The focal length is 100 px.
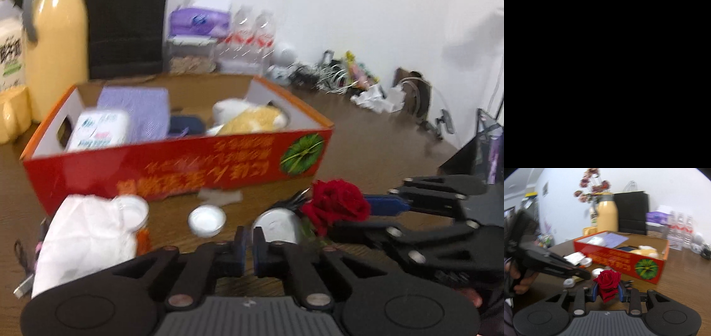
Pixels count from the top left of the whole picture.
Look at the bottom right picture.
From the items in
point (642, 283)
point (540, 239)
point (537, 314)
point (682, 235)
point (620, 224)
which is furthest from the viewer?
point (540, 239)

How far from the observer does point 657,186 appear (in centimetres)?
44.3

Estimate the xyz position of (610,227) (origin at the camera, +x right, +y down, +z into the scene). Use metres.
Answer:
(0.019, -0.208, 0.564)

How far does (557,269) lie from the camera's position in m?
0.134

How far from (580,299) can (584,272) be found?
118 mm

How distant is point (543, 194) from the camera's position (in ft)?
4.711

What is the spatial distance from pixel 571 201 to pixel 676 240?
4.088ft

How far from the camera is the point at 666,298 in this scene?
7.0cm

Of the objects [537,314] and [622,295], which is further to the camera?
[622,295]

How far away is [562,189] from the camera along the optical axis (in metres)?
1.026

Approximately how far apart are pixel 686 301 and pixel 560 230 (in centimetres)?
169.9

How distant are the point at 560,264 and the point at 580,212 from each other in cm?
106.6

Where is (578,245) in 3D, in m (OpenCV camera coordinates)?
(-0.108, -0.058, 0.345)

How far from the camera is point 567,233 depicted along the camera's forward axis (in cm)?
132.3

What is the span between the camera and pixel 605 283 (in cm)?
13.0

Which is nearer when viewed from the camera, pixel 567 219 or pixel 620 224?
pixel 620 224

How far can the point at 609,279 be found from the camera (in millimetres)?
132

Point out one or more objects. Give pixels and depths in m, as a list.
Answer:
- wooden table (684,284): 0.206 m
- open red box (626,258): 0.244 m
- red rose (607,283): 0.128 m
